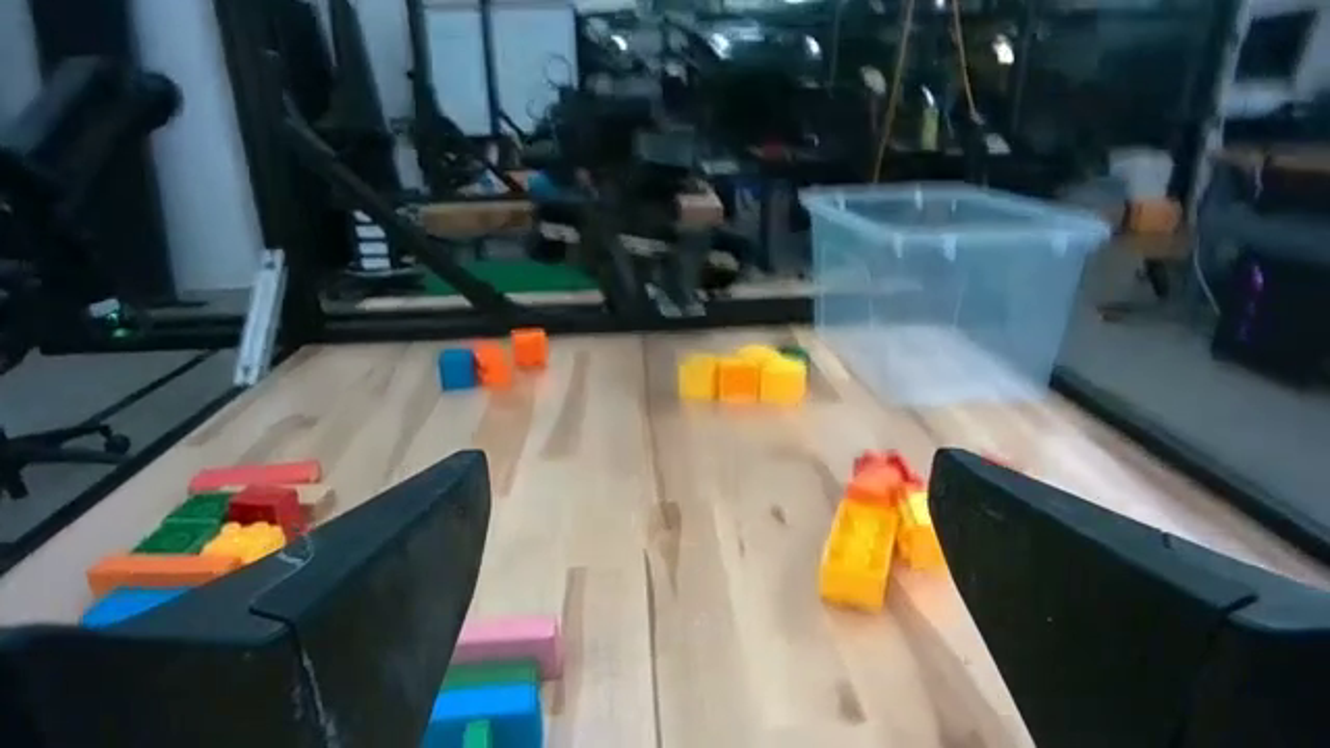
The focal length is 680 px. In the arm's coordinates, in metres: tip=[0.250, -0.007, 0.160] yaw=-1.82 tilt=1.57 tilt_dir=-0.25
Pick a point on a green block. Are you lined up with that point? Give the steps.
Green block: pixel (510, 672)
Where the gripper would land if lowered straight down: below the picture
Offset right in the picture ≈ -0.082 m
Offset up in the picture ≈ 0.127 m
Picture right, in the arm's axes = (cos(yaw), sin(yaw)) = (cos(-1.82), sin(-1.82)) = (-0.247, -0.969)
Picture up, in the arm's axes = (-sin(yaw), cos(yaw)) = (0.969, -0.247)
Move = offset right × picture right + offset up × picture up = -0.082 × (-0.247, -0.969) + 0.127 × (0.969, -0.247) = (0.143, 0.048) m
Goal = tip + move = (0.250, -0.007) + (0.143, 0.048) = (0.393, 0.041) m
Length of the move = √(0.143² + 0.048²) = 0.151 m
Lined up (within 0.02 m)? 0.151 ≥ 0.02, so no
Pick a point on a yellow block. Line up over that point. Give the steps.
Yellow block: pixel (857, 551)
Where the gripper would land if lowered straight down: below the picture
Offset right in the picture ≈ 0.085 m
Offset up in the picture ≈ 0.198 m
Picture right, in the arm's axes = (cos(yaw), sin(yaw)) = (cos(-1.82), sin(-1.82)) = (-0.247, -0.969)
Picture up, in the arm's axes = (-sin(yaw), cos(yaw)) = (0.969, -0.247)
Move = offset right × picture right + offset up × picture up = 0.085 × (-0.247, -0.969) + 0.198 × (0.969, -0.247) = (0.171, -0.131) m
Goal = tip + move = (0.250, -0.007) + (0.171, -0.131) = (0.421, -0.138) m
Length of the move = √(0.171² + (-0.131)²) = 0.215 m
Lined up already (within 0.02 m)? 0.215 ≥ 0.02, so no
